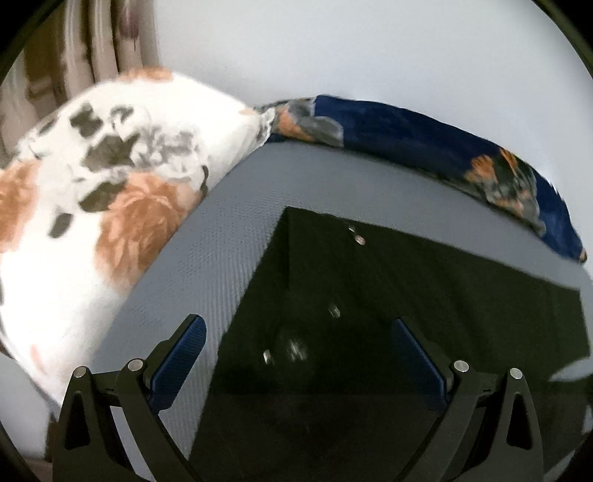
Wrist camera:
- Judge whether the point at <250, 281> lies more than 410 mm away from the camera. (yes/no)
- No
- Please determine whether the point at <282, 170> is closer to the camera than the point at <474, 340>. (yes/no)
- No
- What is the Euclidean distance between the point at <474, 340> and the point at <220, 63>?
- 799 mm
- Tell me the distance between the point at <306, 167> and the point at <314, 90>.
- 258 mm
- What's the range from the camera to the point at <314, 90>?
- 453 mm
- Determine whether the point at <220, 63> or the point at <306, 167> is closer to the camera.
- The point at <306, 167>
